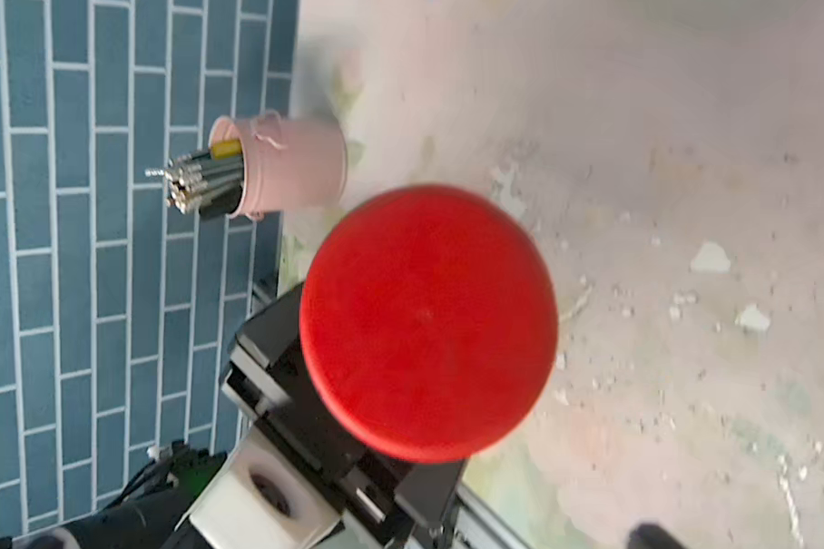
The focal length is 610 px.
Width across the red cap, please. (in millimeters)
61

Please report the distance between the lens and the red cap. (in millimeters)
145

